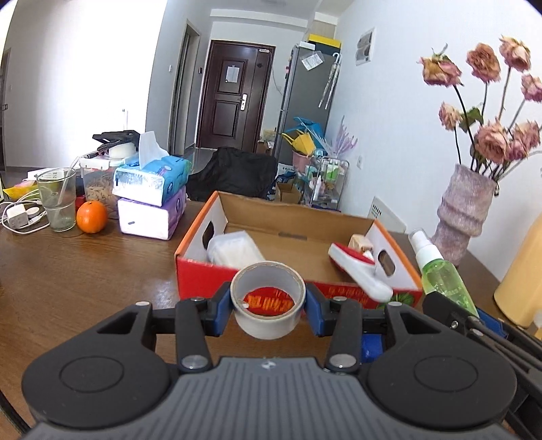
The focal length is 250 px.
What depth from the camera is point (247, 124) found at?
425.3 centimetres

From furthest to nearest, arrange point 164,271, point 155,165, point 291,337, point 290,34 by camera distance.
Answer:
point 290,34, point 155,165, point 164,271, point 291,337

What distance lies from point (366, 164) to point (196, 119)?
344.0 centimetres

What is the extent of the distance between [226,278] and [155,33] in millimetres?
2713

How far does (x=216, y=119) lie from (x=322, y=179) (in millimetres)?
3037

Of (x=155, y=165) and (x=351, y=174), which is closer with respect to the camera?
(x=155, y=165)

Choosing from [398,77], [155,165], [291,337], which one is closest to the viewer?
[291,337]

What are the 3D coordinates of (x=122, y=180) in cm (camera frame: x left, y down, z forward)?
(24.4, -7.6, 36.4)

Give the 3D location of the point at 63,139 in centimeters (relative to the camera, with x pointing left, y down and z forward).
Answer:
(247.2, -103.7, 214.4)

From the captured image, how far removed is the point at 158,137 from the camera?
2700 mm

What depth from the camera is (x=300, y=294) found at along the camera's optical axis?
0.137 meters

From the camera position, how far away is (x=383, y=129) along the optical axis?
1.431 m

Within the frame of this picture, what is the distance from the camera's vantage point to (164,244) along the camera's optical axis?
40.0cm

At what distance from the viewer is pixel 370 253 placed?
16.08 inches

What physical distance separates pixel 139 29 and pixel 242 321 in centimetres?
290.7

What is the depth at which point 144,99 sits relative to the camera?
6.891ft

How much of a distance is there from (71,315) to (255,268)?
0.848ft

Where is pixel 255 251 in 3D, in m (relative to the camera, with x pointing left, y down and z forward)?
(0.020, 0.035, 0.344)

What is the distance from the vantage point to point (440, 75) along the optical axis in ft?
0.873

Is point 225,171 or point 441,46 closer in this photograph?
point 441,46

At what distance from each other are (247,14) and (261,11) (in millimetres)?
244

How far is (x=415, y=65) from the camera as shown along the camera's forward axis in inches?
40.36

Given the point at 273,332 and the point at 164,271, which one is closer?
the point at 273,332
